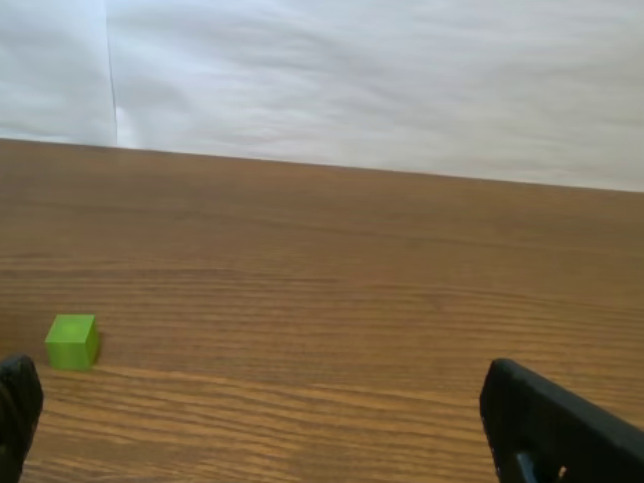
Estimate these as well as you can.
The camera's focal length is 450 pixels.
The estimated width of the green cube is 3.5 cm.
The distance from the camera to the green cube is 29.9 cm.
